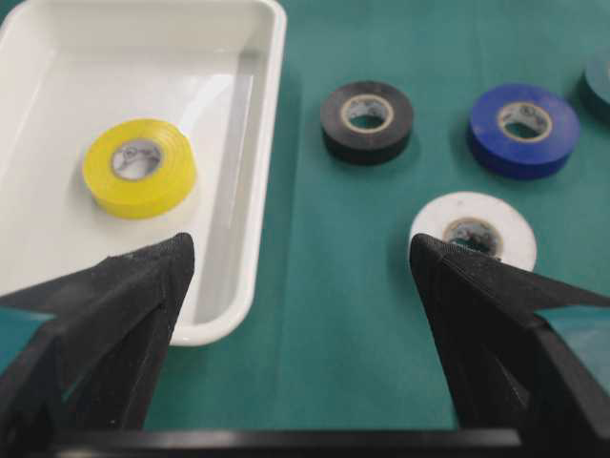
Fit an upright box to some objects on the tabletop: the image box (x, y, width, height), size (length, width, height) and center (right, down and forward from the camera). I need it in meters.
1. black tape roll: [321, 81, 93, 84]; [0.067, 0.064, 0.018]; [0.045, -0.076, 0.445] m
2. blue tape roll: [468, 84, 112, 95]; [0.075, 0.071, 0.019]; [0.154, -0.068, 0.435] m

